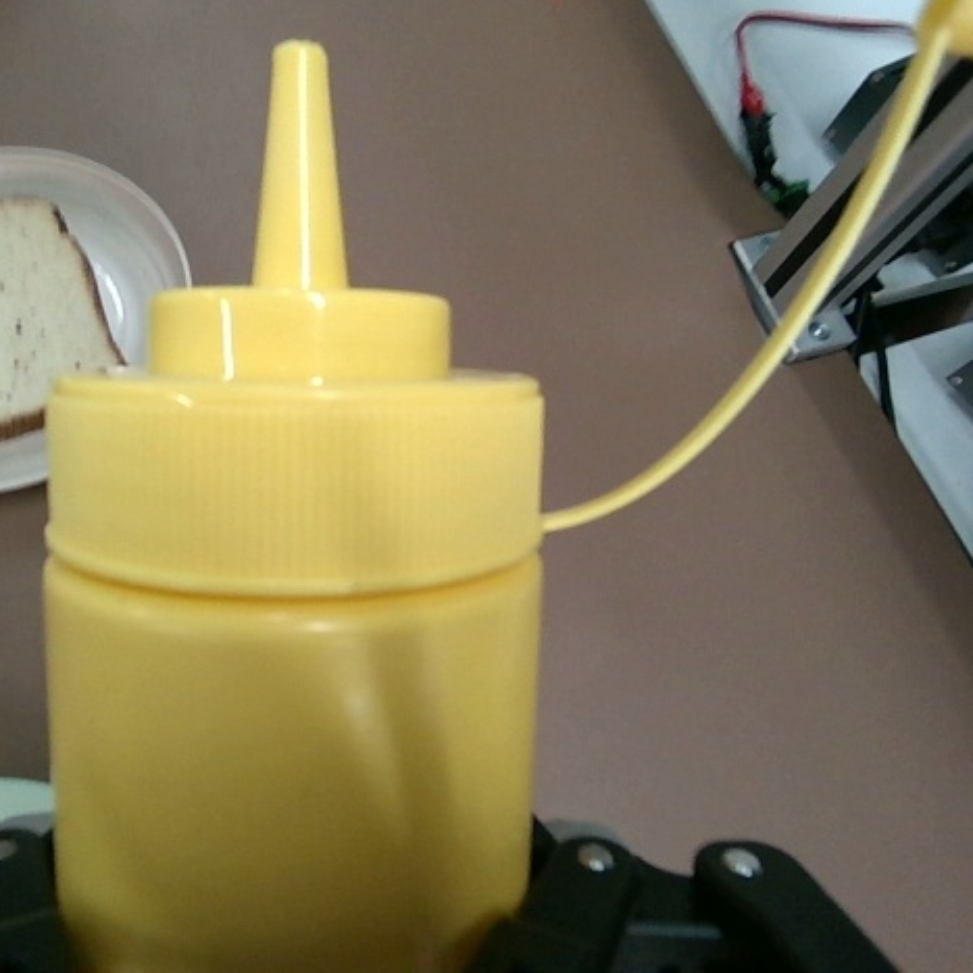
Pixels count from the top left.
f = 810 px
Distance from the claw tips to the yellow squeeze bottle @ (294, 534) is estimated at 0.109 m.
